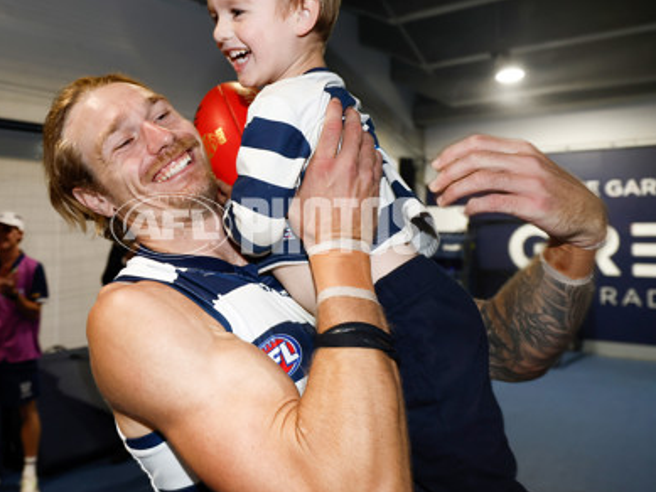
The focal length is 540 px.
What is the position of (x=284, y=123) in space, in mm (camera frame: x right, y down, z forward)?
(-94, -258, 1113)

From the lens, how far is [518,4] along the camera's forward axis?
618cm

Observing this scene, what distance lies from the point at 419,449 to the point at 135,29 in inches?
203

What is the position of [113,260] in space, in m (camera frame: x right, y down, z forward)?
(-1.65, 0.11, 3.97)

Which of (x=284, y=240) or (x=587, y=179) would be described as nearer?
(x=284, y=240)

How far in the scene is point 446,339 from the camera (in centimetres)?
119

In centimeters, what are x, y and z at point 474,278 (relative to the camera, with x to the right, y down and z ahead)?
(228, 51, 879)

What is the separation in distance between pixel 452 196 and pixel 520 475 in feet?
12.1

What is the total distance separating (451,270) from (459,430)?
708 cm

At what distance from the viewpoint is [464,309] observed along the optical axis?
1.25 m

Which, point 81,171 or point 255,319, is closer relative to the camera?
point 255,319

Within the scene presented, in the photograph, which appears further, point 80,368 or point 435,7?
point 435,7

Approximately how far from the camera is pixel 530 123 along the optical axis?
882 cm

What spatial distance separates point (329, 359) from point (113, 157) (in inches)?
30.8

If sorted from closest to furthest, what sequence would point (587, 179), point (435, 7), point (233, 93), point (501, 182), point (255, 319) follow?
point (255, 319)
point (501, 182)
point (233, 93)
point (435, 7)
point (587, 179)

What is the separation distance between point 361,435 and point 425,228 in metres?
0.65

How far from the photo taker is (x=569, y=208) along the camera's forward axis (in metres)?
1.35

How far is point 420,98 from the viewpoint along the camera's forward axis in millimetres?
9511

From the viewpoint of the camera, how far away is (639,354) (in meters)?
8.18

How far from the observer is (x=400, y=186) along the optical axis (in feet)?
4.43

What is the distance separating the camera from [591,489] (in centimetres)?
407

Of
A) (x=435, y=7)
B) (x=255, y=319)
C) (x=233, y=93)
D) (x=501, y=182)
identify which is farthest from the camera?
(x=435, y=7)

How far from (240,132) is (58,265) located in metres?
4.03
